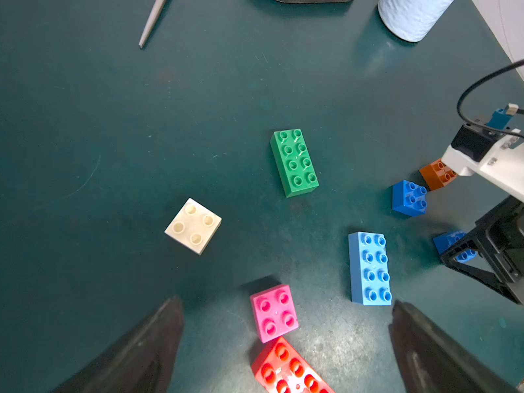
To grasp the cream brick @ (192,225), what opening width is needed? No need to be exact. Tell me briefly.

The cream brick @ (192,225) measures 3 cm across.

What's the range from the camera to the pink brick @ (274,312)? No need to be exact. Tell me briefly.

The z-distance from the camera to the pink brick @ (274,312) is 18 cm.

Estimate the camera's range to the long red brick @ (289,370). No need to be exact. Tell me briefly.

From where the picture was taken, the long red brick @ (289,370) is about 17 cm away.

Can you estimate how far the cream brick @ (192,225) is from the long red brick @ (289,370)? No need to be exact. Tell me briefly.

Going straight from the long red brick @ (289,370) to the cream brick @ (192,225) covers 13 cm.

